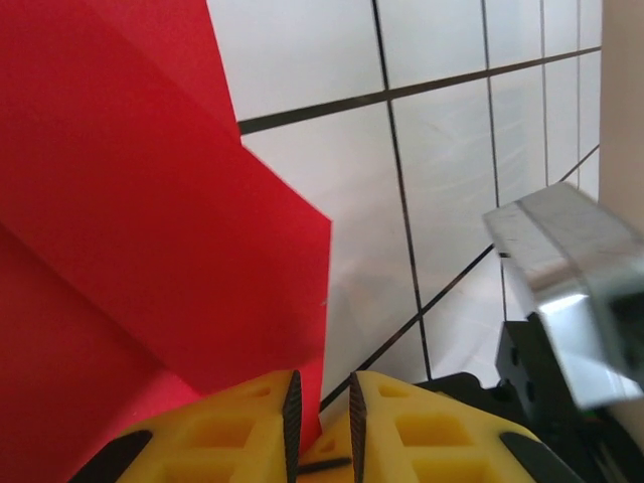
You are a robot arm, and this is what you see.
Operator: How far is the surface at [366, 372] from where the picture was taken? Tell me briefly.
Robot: Roughly 8.8 cm.
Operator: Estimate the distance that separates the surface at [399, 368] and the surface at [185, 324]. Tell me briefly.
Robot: It comes to 11.1 cm.
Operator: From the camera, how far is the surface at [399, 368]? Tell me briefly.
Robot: 18.1 cm, roughly.
